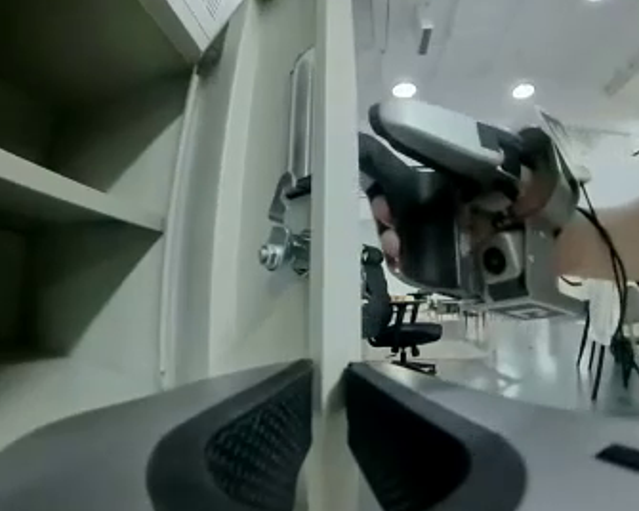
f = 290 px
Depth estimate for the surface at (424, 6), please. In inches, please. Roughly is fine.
137
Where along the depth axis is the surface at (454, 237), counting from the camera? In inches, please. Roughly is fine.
7
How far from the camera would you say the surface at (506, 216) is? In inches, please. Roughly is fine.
7
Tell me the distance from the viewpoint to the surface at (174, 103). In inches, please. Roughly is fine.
14
